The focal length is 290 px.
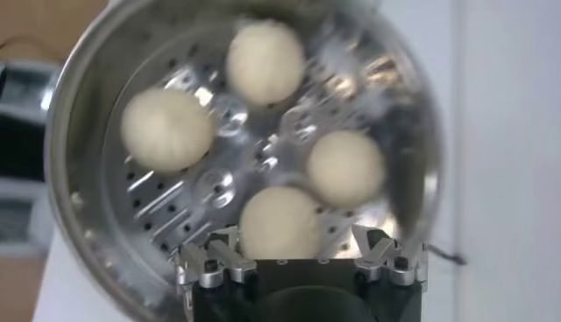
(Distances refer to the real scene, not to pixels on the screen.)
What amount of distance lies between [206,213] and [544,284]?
0.532 metres

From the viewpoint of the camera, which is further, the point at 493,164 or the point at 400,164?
the point at 493,164

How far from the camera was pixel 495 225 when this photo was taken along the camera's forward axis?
0.454 meters

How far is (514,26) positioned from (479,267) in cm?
39.4

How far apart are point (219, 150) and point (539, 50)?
547 mm

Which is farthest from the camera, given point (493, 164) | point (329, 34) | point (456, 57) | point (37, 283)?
point (37, 283)

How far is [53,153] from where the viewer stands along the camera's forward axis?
0.631 feet

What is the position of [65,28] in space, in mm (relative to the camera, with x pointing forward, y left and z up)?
(1110, 845, 537)

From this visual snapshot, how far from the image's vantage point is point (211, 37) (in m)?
0.290

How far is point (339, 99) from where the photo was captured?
298 millimetres

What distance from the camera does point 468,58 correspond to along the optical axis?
51.4cm

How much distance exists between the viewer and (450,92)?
513 millimetres

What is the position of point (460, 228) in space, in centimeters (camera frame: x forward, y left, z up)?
(47.1, -29.2, -10.3)

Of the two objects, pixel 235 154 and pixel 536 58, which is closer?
pixel 235 154

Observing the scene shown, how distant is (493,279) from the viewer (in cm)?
44.1

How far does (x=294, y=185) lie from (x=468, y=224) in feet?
1.161

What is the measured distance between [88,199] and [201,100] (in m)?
0.129

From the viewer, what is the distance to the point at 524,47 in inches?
18.35

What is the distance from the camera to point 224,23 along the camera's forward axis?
28.6 centimetres

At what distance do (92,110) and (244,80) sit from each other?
12.9 cm

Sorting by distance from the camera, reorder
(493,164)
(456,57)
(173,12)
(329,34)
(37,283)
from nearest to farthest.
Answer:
1. (173,12)
2. (329,34)
3. (493,164)
4. (456,57)
5. (37,283)

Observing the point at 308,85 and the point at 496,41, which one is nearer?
the point at 308,85

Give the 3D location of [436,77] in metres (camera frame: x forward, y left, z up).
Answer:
(0.512, -0.275, 0.159)
